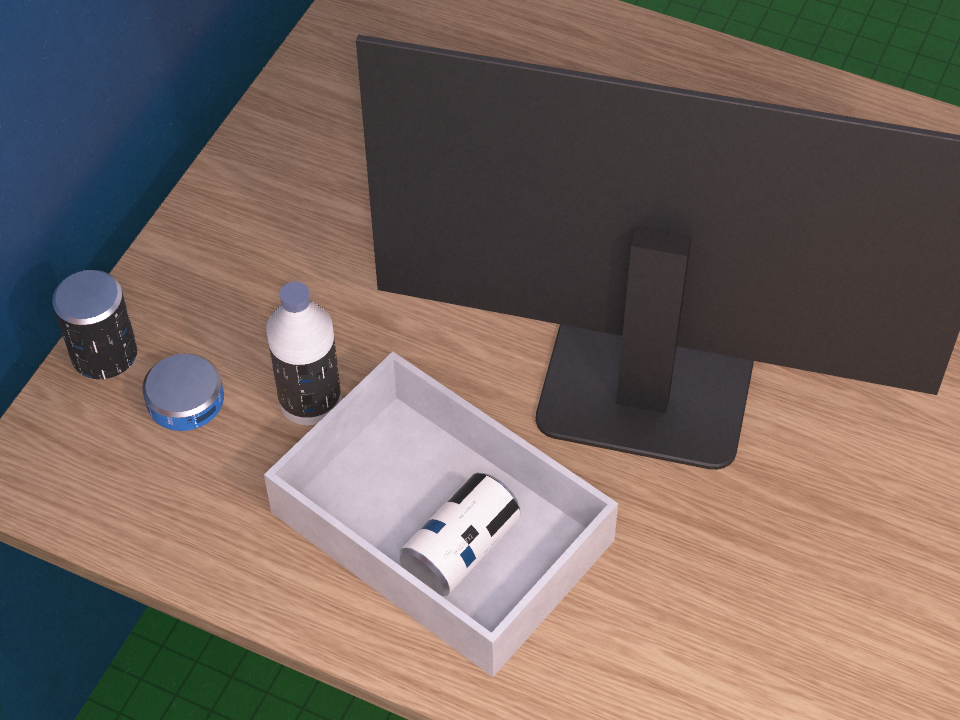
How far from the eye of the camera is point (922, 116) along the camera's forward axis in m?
2.206

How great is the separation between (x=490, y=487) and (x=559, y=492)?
80 millimetres

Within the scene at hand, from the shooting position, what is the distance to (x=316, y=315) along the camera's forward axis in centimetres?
183.6

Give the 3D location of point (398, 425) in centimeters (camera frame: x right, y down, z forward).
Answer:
(-8.8, 7.1, 194.0)

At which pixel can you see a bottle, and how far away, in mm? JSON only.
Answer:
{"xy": [303, 356], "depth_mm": 1842}

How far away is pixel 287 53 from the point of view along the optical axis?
2278 mm

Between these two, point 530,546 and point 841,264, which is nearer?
point 841,264

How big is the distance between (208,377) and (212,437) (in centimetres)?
6.5

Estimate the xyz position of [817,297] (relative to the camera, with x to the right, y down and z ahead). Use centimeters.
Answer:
(33.3, -6.2, 176.4)

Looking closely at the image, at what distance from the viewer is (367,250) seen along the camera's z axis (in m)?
2.088

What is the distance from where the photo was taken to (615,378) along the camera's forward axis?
1.966 m

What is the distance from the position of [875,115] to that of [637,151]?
2.152ft

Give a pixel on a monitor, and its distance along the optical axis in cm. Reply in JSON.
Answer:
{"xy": [661, 237], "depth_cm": 173.3}

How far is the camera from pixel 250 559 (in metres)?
1.848

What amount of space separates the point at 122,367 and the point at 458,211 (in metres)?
0.445

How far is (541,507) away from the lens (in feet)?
6.162

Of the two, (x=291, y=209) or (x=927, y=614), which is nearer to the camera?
(x=927, y=614)

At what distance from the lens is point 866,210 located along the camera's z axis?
1.648 metres

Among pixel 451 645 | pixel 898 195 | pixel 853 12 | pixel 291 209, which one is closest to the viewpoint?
pixel 898 195
